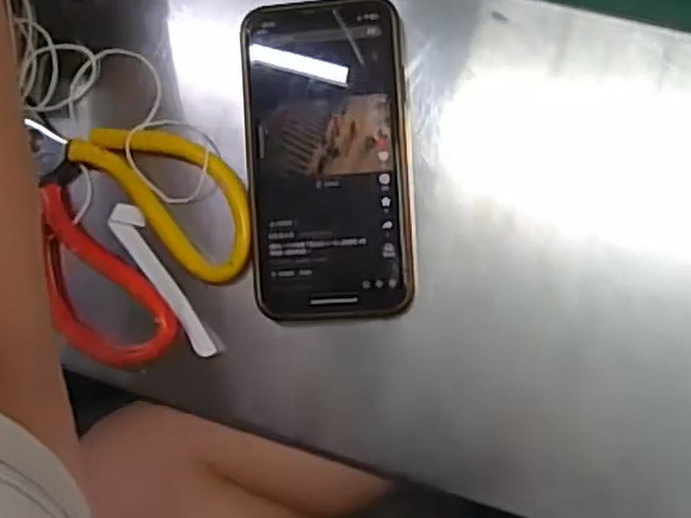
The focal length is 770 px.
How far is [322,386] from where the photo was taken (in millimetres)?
476

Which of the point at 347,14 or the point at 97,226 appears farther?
the point at 97,226

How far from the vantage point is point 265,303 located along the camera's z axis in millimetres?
375

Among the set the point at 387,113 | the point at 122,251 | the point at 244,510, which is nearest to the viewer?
the point at 387,113

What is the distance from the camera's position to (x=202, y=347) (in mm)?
387

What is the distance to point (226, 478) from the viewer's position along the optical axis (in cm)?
44.5

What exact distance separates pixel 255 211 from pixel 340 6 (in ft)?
0.349

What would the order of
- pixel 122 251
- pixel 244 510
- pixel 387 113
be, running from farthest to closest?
pixel 244 510
pixel 122 251
pixel 387 113

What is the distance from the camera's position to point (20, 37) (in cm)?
40.9

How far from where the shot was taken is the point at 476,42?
0.383 metres

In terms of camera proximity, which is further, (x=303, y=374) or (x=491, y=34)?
(x=303, y=374)

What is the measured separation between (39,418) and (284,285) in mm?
151

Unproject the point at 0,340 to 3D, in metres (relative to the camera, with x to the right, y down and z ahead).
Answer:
(-0.106, 0.025, 0.239)

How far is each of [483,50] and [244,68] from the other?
0.393ft

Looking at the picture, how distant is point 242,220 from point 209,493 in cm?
16.6

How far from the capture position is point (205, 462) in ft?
1.446

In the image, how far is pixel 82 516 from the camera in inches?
9.20

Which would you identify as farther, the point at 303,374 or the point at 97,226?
the point at 303,374

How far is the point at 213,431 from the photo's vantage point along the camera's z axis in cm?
44.7

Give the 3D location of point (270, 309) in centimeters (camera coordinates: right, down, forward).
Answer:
(-3.7, 2.5, 37.6)

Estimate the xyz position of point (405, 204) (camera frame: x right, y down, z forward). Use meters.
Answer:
(0.029, -0.026, 0.369)

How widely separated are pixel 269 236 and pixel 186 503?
166 millimetres

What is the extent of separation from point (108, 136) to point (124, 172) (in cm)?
2.2
